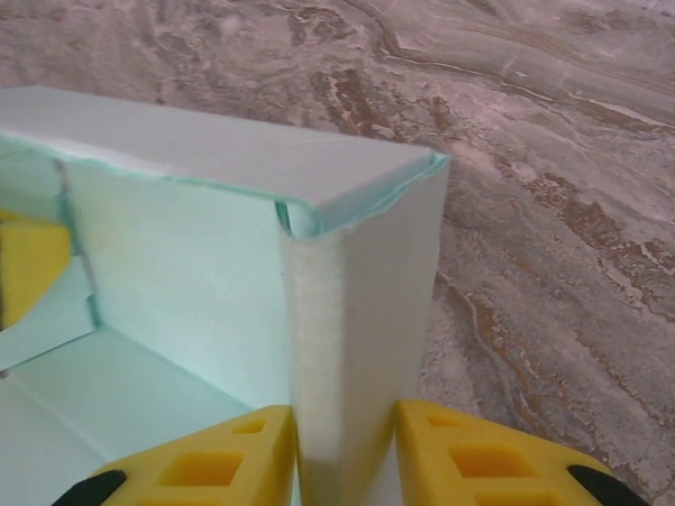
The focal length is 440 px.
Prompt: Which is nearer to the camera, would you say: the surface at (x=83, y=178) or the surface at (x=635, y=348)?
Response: surface at (x=83, y=178)

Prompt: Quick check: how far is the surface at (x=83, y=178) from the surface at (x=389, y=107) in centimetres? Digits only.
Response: 20.6

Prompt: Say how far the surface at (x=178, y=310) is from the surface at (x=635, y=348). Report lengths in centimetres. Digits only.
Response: 22.4

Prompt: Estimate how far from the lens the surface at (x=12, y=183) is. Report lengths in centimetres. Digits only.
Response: 15.5

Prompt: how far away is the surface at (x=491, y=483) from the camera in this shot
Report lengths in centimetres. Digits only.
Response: 6.0

